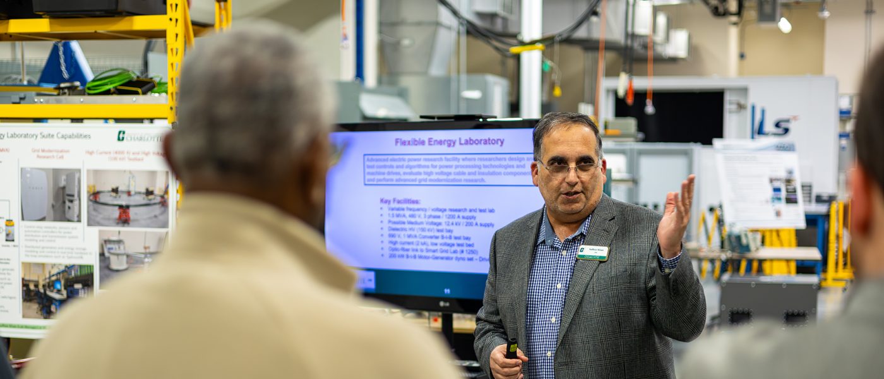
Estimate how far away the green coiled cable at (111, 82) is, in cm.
269.7
